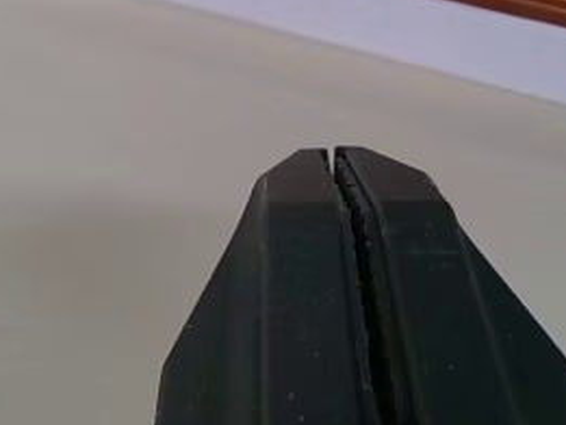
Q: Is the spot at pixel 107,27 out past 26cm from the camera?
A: no
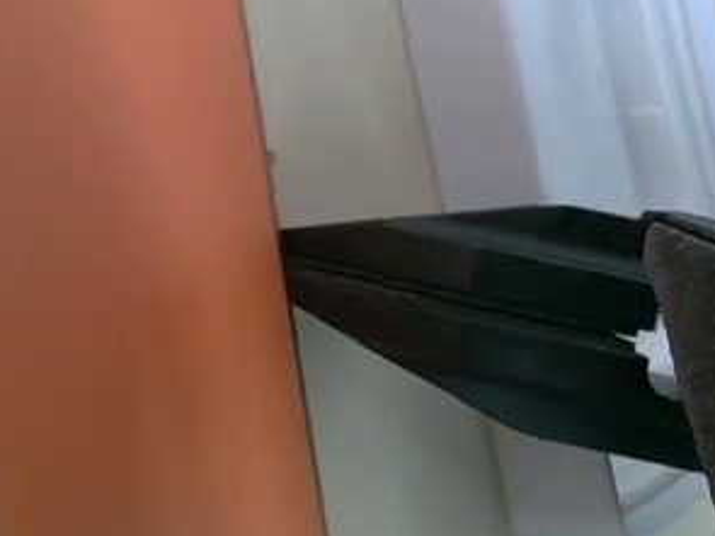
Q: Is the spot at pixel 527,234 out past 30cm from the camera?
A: no
